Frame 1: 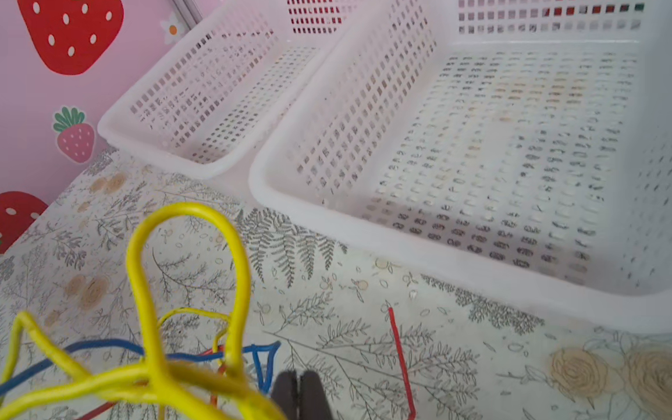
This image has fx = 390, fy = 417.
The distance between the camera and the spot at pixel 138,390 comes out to 8.6 centimeters.
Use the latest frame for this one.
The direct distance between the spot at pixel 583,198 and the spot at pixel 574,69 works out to 14.5 centimeters.
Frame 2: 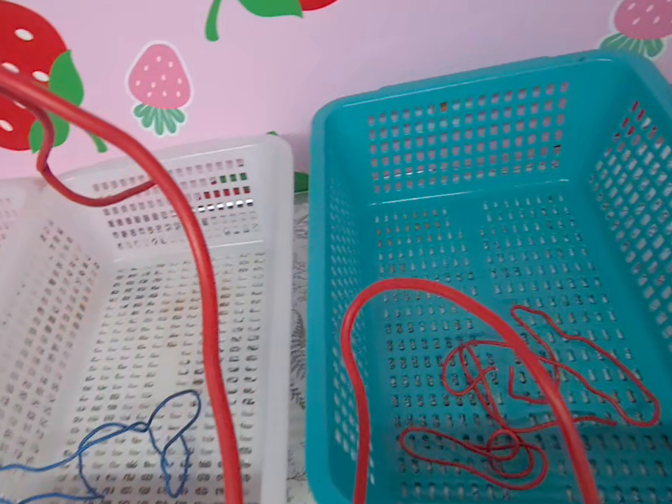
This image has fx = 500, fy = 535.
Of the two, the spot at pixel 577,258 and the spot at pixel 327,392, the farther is the spot at pixel 577,258.
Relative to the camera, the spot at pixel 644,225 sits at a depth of 42.5 centimeters.
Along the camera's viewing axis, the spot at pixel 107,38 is 44.1 centimeters out.
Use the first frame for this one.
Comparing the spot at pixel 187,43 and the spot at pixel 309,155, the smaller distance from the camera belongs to the spot at pixel 309,155.
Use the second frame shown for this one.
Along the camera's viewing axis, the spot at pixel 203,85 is 48.4 centimeters out.
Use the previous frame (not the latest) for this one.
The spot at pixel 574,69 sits 38.5 centimeters from the camera.
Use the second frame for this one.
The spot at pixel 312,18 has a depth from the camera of 45.2 centimeters.
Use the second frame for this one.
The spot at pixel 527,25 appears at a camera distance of 48.0 centimeters.
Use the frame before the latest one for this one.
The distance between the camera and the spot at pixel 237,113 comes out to 54.1 centimeters.
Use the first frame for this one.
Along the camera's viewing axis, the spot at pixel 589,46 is 39.3 centimeters out.
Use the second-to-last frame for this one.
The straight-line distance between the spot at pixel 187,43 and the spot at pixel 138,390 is 51.3 centimeters.
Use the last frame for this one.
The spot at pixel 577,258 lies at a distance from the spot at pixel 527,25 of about 19.5 centimeters.
